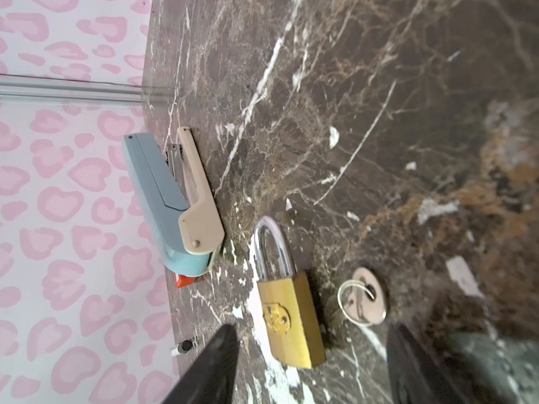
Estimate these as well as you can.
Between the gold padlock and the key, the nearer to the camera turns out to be the key.
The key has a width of 2.1 centimetres.
